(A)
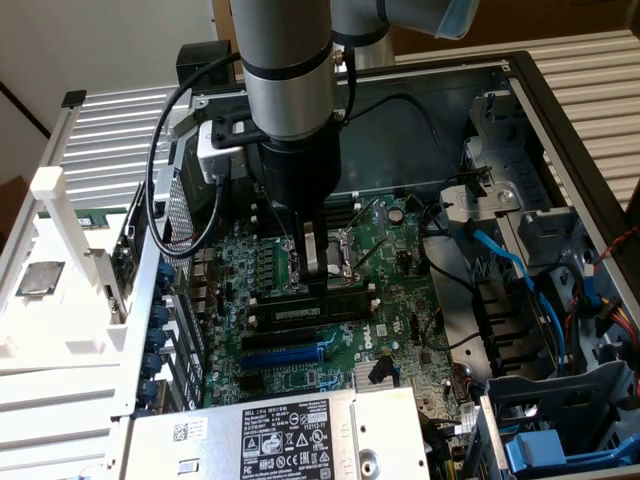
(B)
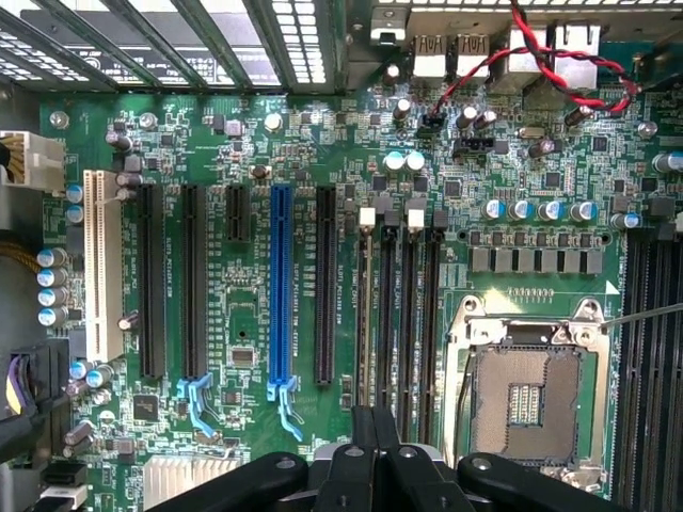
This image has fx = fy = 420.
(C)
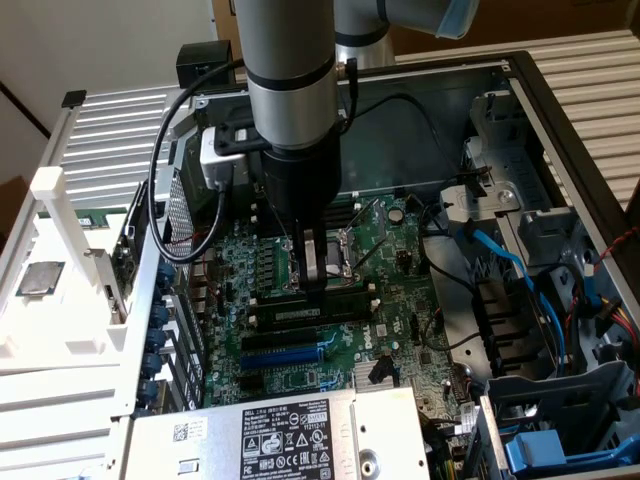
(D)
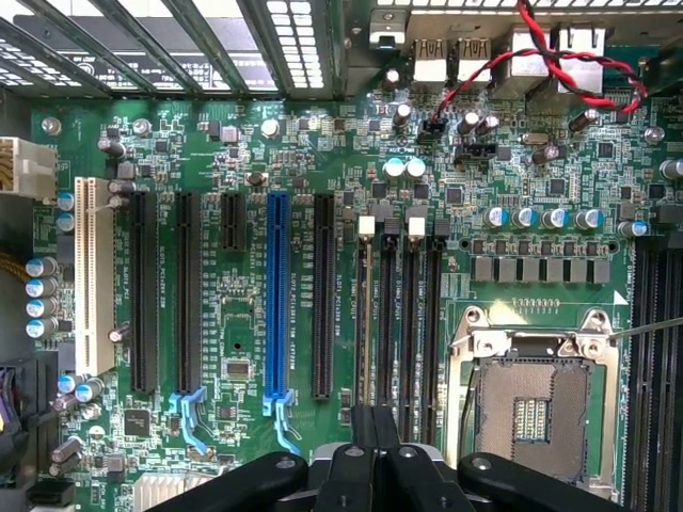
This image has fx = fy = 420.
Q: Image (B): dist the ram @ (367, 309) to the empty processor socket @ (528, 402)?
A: About 0.089 meters
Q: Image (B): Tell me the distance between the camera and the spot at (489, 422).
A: About 0.200 meters
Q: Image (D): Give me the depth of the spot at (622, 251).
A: About 0.189 meters
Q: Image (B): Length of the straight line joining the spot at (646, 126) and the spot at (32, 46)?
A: About 0.255 meters
